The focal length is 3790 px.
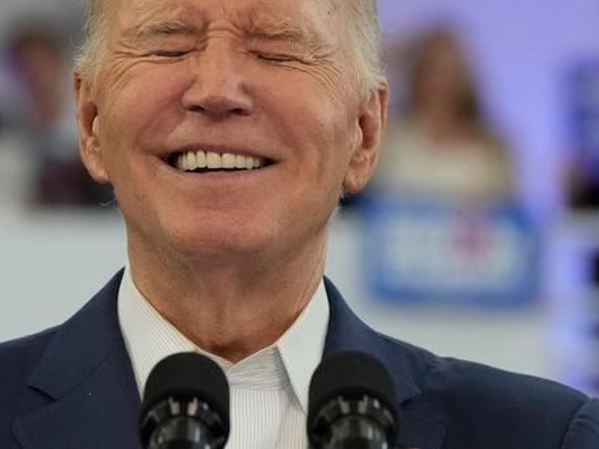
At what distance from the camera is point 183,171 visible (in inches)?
159

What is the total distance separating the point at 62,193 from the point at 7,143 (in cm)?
56

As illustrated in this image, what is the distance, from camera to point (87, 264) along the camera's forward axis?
428 inches

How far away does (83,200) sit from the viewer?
40.0 feet

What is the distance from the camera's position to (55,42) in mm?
14645

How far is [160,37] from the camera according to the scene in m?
4.09

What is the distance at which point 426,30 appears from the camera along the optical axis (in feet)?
42.0

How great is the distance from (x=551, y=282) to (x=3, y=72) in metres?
3.64

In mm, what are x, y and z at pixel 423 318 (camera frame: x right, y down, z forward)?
(362, 274, 11065)

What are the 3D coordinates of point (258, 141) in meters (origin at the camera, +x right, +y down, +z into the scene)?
(-0.04, -0.09, 4.00)

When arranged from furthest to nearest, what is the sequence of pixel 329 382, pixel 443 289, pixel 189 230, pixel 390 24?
pixel 390 24 → pixel 443 289 → pixel 189 230 → pixel 329 382

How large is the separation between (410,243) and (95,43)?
6807 millimetres

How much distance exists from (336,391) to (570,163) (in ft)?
30.7

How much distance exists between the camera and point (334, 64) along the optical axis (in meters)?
4.21

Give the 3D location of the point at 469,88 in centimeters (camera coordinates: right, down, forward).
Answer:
(56, -45, 1250)

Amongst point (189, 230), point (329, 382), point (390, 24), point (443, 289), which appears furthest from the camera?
point (390, 24)

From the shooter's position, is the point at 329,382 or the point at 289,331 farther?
the point at 289,331

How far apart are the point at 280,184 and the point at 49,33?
10.7m

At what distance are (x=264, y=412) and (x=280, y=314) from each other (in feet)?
0.44

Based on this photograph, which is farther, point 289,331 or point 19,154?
point 19,154

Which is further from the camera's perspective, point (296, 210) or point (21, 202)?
point (21, 202)

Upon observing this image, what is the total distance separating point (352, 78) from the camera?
14.1ft

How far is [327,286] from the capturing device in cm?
452
